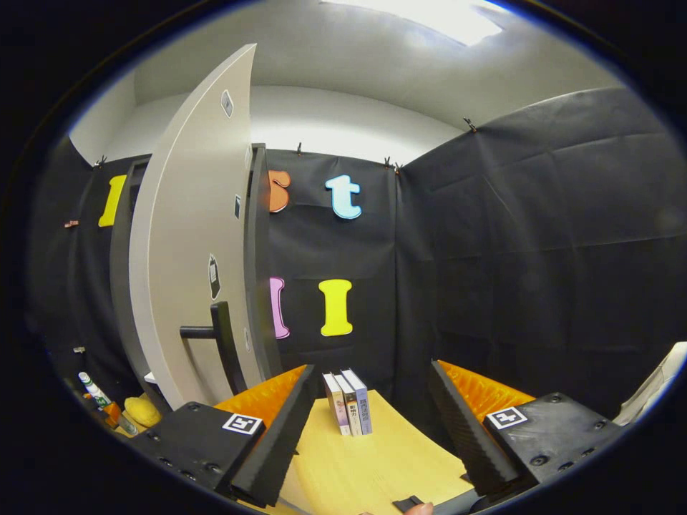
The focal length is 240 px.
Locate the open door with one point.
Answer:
(192, 243)

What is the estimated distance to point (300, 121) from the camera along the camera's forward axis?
1118mm

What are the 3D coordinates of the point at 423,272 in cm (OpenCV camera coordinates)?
(32.4, 7.1, 88.6)

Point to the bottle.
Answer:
[94, 390]

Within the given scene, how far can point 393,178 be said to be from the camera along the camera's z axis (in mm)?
1152

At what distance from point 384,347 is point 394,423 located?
18.83 inches

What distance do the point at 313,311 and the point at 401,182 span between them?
0.818 metres

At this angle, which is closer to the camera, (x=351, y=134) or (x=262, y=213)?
(x=262, y=213)

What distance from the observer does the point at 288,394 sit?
0.333 feet

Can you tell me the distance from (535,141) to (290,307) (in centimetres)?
110.6

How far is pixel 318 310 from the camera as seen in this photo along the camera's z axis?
0.913m

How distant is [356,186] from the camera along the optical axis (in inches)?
41.84

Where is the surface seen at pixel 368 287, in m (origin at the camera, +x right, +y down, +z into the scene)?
(0.111, 0.149, 0.993)

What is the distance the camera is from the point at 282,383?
114mm

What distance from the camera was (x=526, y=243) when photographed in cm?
48.0

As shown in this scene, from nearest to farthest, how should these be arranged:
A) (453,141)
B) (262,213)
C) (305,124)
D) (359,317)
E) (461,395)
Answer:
1. (461,395)
2. (262,213)
3. (453,141)
4. (359,317)
5. (305,124)

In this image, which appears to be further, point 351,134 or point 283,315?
point 351,134

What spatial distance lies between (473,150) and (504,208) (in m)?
0.293

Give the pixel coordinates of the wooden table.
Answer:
(367, 465)

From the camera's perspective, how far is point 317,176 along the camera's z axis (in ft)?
3.291
